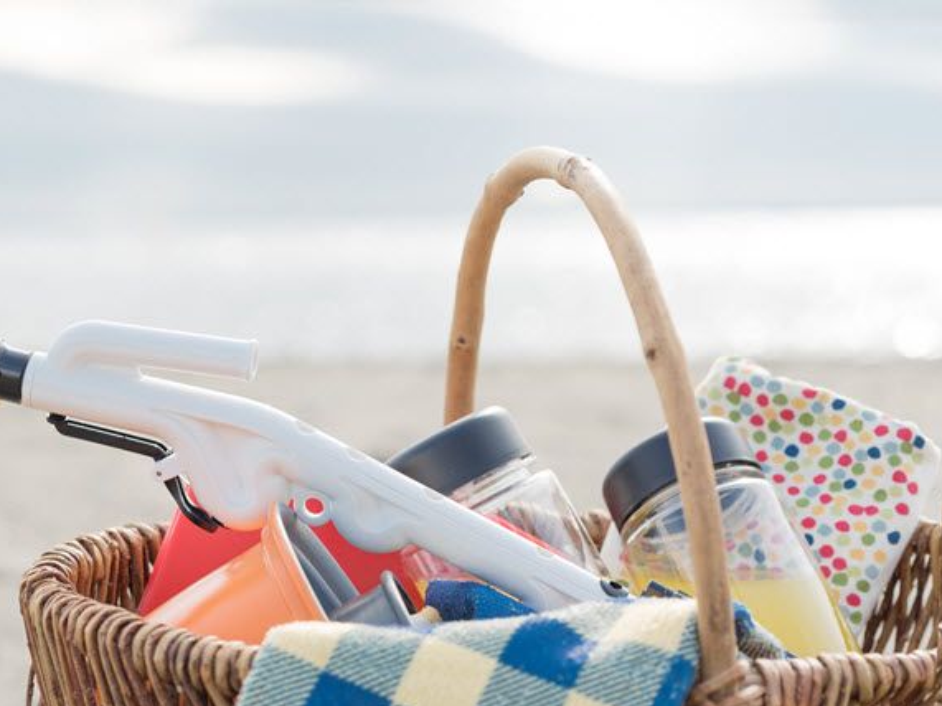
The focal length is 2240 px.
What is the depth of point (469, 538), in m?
0.99
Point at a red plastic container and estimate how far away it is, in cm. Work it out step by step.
Location: (228, 545)
Edges: (155, 561), (400, 558)
Size in pixels = √((400 - 155)² + (561 - 558)²) = 245 px
Physical size ≈ 11.9 cm
Depth = focal length × physical size / size in pixels = 2240 × 11.9 / 245 = 108.8 cm
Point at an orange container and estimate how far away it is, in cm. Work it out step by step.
Location: (246, 593)
Edges: (149, 619), (302, 569)
Size in pixels = √((302 - 149)² + (619 - 569)²) = 161 px
Physical size ≈ 7.1 cm
Depth = focal length × physical size / size in pixels = 2240 × 7.1 / 161 = 98.8 cm
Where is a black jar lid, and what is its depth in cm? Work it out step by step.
Location: (660, 467)
Edges: (602, 494), (739, 436)
Size in pixels = √((739 - 602)² + (494 - 436)²) = 149 px
Physical size ≈ 7.0 cm
Depth = focal length × physical size / size in pixels = 2240 × 7.0 / 149 = 105.2 cm
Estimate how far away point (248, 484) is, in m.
1.01
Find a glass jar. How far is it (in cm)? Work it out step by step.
Location: (744, 528)
Edges: (622, 456), (853, 644)
Size in pixels = √((853 - 622)² + (644 - 456)²) = 298 px
Physical size ≈ 13.9 cm
Depth = focal length × physical size / size in pixels = 2240 × 13.9 / 298 = 104.5 cm
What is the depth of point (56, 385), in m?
1.00
